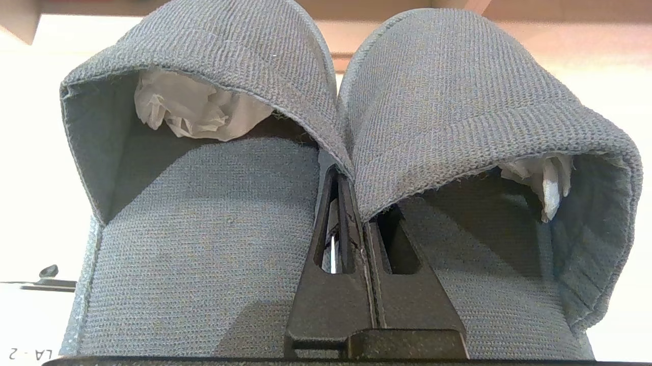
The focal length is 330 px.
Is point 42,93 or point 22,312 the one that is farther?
point 42,93

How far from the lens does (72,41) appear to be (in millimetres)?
607

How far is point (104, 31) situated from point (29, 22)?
5.69 inches

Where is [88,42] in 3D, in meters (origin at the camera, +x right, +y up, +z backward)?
(-0.438, 0.267, -0.598)

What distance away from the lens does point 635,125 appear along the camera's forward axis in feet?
2.033

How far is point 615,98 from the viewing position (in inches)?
24.62

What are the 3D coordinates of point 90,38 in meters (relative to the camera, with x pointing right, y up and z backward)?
(-0.434, 0.274, -0.597)

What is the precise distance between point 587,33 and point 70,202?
106.5 cm

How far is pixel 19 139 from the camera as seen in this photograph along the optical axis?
2.134 feet

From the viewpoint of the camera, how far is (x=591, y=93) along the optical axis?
628mm

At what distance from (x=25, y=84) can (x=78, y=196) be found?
0.260m

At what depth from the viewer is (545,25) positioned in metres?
0.645

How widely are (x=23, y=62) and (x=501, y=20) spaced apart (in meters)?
0.950

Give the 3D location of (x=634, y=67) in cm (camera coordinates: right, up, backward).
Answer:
(59.7, 23.2, -63.0)

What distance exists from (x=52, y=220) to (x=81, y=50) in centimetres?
33.3

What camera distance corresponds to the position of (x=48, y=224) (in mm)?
628

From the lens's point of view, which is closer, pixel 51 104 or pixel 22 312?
pixel 22 312

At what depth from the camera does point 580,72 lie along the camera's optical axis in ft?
2.075

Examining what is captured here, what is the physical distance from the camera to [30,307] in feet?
1.206

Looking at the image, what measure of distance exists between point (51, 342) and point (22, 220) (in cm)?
40.1
